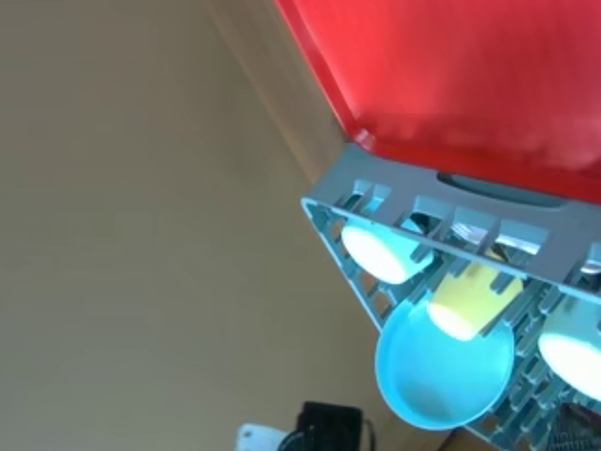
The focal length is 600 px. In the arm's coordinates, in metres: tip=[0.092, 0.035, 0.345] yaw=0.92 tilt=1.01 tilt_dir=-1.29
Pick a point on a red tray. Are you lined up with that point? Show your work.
Red tray: pixel (509, 13)
Going straight down, the gripper lands: above the image
Error right in the image: about -0.074 m
Error up in the image: about -0.260 m
Image right, in the arm's axes = (cos(yaw), sin(yaw)) = (cos(0.92), sin(0.92)) = (0.606, 0.796)
Image up, in the arm's axes = (-sin(yaw), cos(yaw)) = (-0.796, 0.606)
Move = error right * image right + error up * image up = -0.074 * (0.606, 0.796) + (-0.260) * (-0.796, 0.606) = (0.162, -0.216) m
New position = tip + move = (0.092, 0.035) + (0.162, -0.216) = (0.254, -0.181) m
Distance to move = sqrt(0.162^2 + (-0.216)^2) = 0.270 m
Lined up (within 0.02 m)? 0.270 >= 0.02, so no
